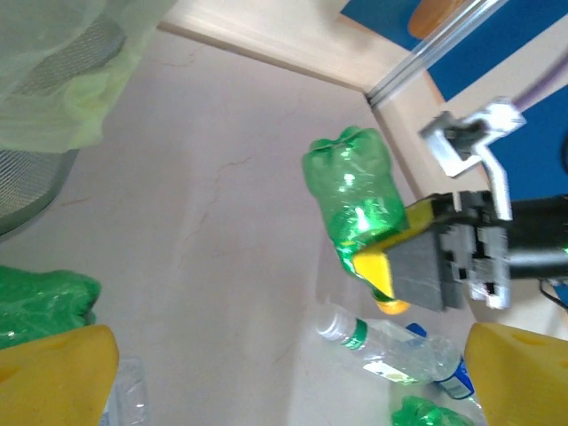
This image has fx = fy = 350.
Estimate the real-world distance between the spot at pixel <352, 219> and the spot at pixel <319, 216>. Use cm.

About 28.3 cm apart.

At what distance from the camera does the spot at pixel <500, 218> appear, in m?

The spot at pixel <500, 218> sits about 0.220 m away.

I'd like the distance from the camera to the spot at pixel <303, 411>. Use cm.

I'd say 36.8 cm.

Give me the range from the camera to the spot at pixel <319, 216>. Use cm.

It's 53.4 cm away.

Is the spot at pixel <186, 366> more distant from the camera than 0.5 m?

no

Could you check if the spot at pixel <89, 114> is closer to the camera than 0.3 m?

yes

